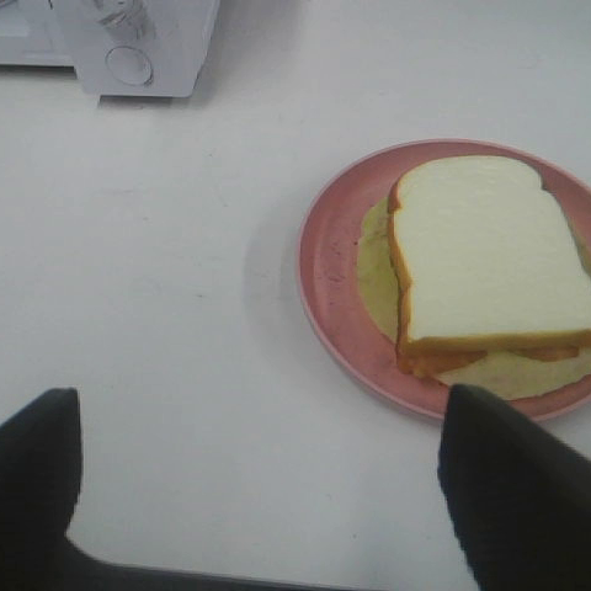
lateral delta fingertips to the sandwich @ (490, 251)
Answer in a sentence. It's 0.135 m right.
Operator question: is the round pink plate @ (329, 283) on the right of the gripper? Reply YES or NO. YES
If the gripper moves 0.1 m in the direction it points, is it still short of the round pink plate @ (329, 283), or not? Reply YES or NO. YES
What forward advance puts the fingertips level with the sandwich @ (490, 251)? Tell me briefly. About 0.228 m, forward only.
